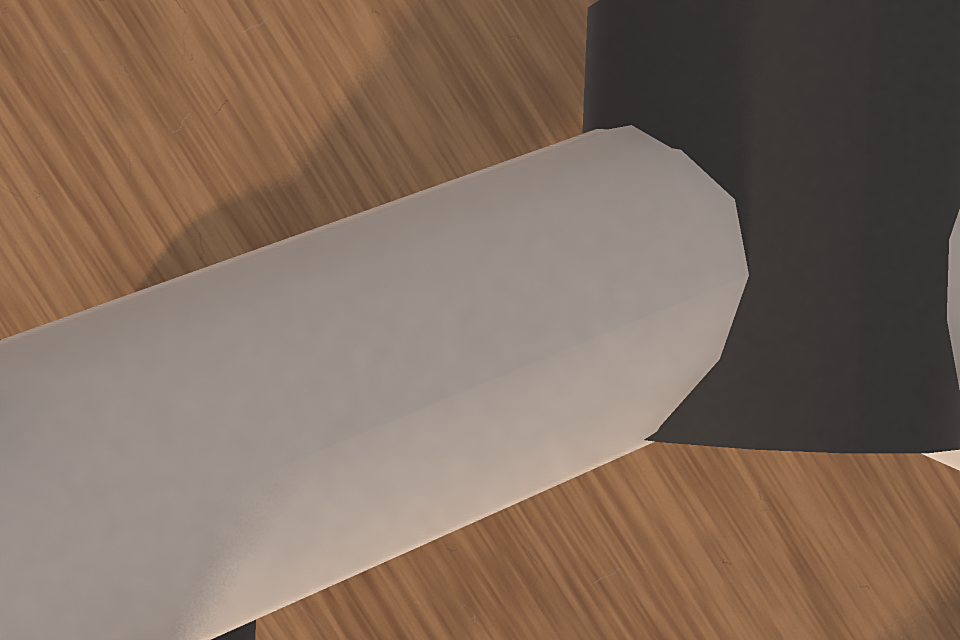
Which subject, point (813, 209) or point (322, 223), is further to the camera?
point (322, 223)

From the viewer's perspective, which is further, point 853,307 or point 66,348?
point 853,307

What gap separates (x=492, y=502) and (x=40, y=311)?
391 mm

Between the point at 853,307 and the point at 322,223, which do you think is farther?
the point at 322,223

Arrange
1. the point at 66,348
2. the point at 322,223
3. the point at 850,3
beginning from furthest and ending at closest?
the point at 322,223, the point at 850,3, the point at 66,348

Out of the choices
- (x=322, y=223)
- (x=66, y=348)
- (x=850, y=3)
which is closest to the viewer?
(x=66, y=348)

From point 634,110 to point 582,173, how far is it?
0.084ft

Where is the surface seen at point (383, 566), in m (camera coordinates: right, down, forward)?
(-0.042, 0.106, 0.671)

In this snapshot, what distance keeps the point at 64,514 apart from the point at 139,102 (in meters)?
0.412

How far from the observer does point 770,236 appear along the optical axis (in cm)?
33.7

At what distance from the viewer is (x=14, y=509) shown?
0.925 feet

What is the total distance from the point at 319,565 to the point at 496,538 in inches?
14.22

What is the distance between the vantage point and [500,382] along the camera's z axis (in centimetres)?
31.7

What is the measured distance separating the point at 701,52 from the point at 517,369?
0.278ft

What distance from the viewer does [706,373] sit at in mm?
342

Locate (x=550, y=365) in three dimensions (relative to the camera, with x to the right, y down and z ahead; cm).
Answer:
(1.5, 0.9, 32.1)

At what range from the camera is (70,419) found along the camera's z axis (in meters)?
0.291

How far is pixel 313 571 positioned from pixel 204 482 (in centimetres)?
3.5

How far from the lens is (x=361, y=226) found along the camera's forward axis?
33.1cm

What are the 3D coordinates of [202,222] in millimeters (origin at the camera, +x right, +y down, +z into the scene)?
(-119, -42, 670)

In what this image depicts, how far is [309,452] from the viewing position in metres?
0.301

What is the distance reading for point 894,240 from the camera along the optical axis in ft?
1.119

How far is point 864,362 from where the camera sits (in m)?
0.338
